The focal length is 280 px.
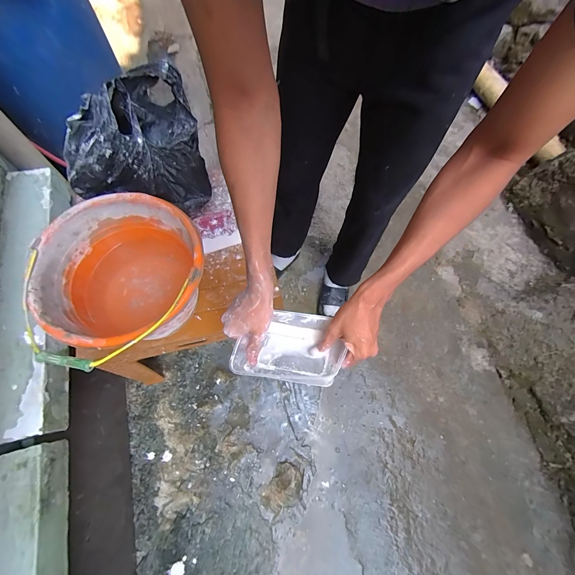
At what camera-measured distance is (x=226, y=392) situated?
3.226ft

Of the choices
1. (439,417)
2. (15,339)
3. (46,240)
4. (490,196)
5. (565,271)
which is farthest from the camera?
(565,271)

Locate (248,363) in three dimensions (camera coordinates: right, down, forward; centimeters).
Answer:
(-6.6, 12.7, 47.0)

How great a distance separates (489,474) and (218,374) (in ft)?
3.206

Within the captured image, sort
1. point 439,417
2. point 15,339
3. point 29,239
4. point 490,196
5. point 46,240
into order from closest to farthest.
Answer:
1. point 490,196
2. point 46,240
3. point 15,339
4. point 29,239
5. point 439,417

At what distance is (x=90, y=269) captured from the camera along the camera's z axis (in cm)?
56.0

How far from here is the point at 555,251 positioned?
3.727ft

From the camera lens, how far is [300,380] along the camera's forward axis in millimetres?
429

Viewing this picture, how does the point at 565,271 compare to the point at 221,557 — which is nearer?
the point at 221,557

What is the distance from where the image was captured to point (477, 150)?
34.2 centimetres

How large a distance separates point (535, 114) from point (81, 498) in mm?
1036

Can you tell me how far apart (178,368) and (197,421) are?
0.632 feet

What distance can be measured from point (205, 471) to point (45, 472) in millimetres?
520

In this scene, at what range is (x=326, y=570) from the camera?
0.835 m

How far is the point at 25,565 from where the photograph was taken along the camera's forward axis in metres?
0.414

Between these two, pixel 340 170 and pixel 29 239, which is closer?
pixel 29 239

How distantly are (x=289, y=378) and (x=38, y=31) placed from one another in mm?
1064

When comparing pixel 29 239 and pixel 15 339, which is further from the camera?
pixel 29 239

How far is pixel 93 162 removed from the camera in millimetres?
541

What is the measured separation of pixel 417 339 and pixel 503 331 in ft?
1.018

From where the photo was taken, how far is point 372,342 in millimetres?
420

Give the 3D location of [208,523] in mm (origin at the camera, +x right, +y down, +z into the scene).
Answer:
(-235, 704, 838)

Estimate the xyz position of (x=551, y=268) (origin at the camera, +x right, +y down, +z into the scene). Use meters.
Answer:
(1.058, -0.078, 1.128)
